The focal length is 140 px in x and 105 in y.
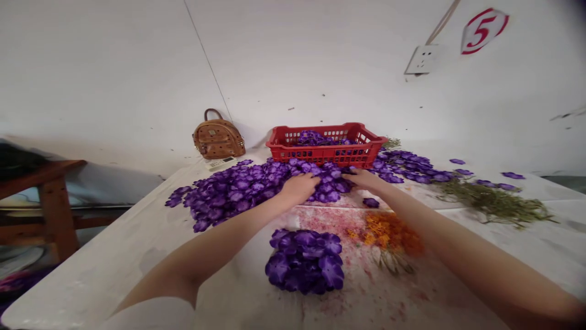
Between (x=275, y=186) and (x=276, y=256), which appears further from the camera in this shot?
(x=275, y=186)

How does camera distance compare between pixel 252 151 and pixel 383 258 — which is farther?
pixel 252 151

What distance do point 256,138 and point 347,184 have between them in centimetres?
49.9

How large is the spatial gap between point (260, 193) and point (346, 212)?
0.779ft

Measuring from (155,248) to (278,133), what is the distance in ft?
1.927

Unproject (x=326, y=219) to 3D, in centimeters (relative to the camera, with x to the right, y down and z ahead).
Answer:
(9.5, 17.6, 34.0)

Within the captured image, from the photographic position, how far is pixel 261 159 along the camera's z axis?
637mm

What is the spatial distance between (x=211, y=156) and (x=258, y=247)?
0.522 meters

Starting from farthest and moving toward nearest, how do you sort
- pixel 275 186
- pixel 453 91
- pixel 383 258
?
pixel 453 91, pixel 275 186, pixel 383 258

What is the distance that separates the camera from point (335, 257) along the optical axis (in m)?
0.266

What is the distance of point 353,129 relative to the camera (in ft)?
2.041

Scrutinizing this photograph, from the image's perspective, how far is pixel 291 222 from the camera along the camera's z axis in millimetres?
339

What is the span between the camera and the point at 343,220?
1.092ft

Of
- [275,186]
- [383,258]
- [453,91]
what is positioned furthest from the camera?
[453,91]

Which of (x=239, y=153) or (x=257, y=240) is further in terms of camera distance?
(x=239, y=153)

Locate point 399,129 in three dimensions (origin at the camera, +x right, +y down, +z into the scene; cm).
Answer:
(49.6, -19.4, 62.8)

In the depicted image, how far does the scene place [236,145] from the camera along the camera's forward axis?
2.057 feet

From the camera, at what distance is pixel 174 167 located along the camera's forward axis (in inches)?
34.57

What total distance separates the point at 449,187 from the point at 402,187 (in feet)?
0.333

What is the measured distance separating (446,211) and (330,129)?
0.508m

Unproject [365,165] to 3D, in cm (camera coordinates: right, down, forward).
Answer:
(28.2, 1.1, 50.6)

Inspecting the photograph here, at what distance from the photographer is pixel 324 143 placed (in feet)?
1.775

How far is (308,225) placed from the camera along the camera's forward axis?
329 millimetres
